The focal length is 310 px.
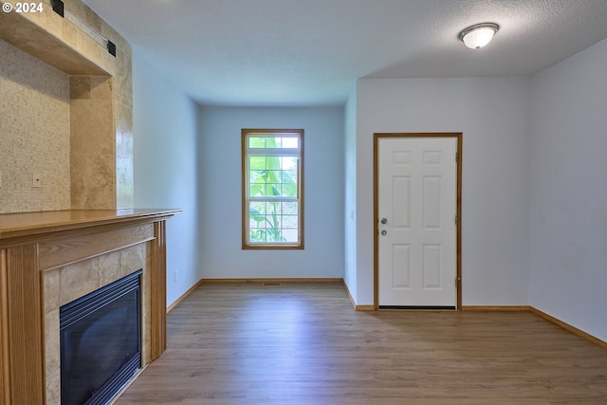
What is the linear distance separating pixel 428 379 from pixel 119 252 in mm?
2247

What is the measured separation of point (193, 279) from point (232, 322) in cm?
142

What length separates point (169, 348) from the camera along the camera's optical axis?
102 inches

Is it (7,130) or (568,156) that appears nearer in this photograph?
(7,130)

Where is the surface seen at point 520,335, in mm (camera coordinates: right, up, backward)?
(1985, -1216, -2861)

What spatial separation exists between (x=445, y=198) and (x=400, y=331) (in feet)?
4.97

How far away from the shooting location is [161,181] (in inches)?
129

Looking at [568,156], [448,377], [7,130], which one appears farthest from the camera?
[568,156]

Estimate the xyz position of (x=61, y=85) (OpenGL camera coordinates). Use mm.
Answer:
(-1768, 851, -2279)

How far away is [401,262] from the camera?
3500mm

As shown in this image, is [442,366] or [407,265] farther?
[407,265]

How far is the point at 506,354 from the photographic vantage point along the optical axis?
8.22 feet

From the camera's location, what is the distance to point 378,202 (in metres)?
3.48

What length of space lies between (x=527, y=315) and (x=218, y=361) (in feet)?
10.5

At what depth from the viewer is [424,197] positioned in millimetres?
3482

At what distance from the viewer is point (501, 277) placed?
3.47m

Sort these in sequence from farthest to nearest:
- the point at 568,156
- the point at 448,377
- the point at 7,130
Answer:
1. the point at 568,156
2. the point at 448,377
3. the point at 7,130

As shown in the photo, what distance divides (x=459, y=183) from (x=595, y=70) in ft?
4.75

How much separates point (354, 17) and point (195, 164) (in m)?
2.98

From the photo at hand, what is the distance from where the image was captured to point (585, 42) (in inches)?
105

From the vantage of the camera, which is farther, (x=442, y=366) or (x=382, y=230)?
(x=382, y=230)

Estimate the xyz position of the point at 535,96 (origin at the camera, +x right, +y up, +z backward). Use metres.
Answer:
(2.51, 1.15, -3.38)

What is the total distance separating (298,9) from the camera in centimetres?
214
